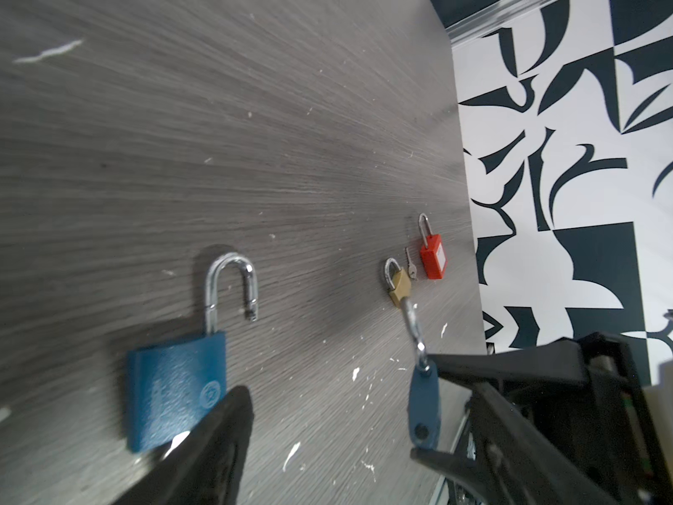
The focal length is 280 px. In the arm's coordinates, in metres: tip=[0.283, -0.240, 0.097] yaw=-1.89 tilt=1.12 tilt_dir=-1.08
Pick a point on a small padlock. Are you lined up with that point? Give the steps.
Small padlock: at (400, 281)
Going straight down, the gripper lands at: (213, 376)
Error right in the picture: about 0.191 m
Error up in the picture: about 0.061 m
Picture right, in the arm's axes = (cos(yaw), sin(yaw)) = (cos(-1.89), sin(-1.89)) = (-0.314, -0.949)
Picture up, in the arm's axes = (-sin(yaw), cos(yaw)) = (0.949, -0.314)
Move = error right * picture right + error up * picture up = 0.191 * (-0.314, -0.949) + 0.061 * (0.949, -0.314) = (-0.002, -0.200) m
Target = tip + move = (0.283, -0.240) + (-0.002, -0.200) = (0.281, -0.440) m
Length of the move = sqrt((-0.002)^2 + (-0.200)^2) = 0.200 m
Lined up (within 0.02 m)? 0.200 >= 0.02, so no
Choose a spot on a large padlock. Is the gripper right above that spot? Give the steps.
Large padlock: at (178, 370)
Going straight down, the gripper lands at: (213, 376)
Error right in the picture: about -0.023 m
Error up in the picture: about 0.007 m
Picture right, in the arm's axes = (cos(yaw), sin(yaw)) = (cos(-1.89), sin(-1.89)) = (-0.314, -0.949)
Picture up, in the arm's axes = (-sin(yaw), cos(yaw)) = (0.949, -0.314)
Move = error right * picture right + error up * picture up = -0.023 * (-0.314, -0.949) + 0.007 * (0.949, -0.314) = (0.014, 0.020) m
Target = tip + move = (0.283, -0.240) + (0.014, 0.020) = (0.297, -0.220) m
Length of the move = sqrt(0.014^2 + 0.020^2) = 0.024 m
Lined up (within 0.02 m)? 0.024 >= 0.02, so no
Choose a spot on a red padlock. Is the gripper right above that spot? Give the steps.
Red padlock: at (433, 258)
Going straight down, the gripper lands at: (213, 376)
Error right in the picture: about 0.278 m
Error up in the picture: about 0.097 m
Picture right, in the arm's axes = (cos(yaw), sin(yaw)) = (cos(-1.89), sin(-1.89)) = (-0.314, -0.949)
Picture up, in the arm's axes = (-sin(yaw), cos(yaw)) = (0.949, -0.314)
Move = error right * picture right + error up * picture up = 0.278 * (-0.314, -0.949) + 0.097 * (0.949, -0.314) = (0.005, -0.294) m
Target = tip + move = (0.283, -0.240) + (0.005, -0.294) = (0.288, -0.534) m
Length of the move = sqrt(0.005^2 + (-0.294)^2) = 0.294 m
Lined up (within 0.02 m)? 0.294 >= 0.02, so no
